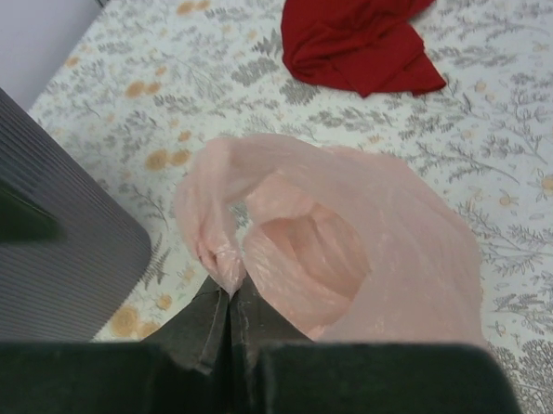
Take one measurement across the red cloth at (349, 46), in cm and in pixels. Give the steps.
True span ≈ 18.0 cm
Opposite edges: (283, 46), (423, 46)
Span in the image = 423 − 283 = 140 px
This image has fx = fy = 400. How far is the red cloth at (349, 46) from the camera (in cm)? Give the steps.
Depth = focal length × true span / span in the image = 400 × 18.0 / 140 = 51.4 cm
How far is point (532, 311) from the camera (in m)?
0.340
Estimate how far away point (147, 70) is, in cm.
70.6
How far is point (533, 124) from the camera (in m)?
0.412
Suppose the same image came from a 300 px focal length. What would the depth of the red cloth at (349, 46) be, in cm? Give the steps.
Depth = focal length × true span / span in the image = 300 × 18.0 / 140 = 38.6 cm
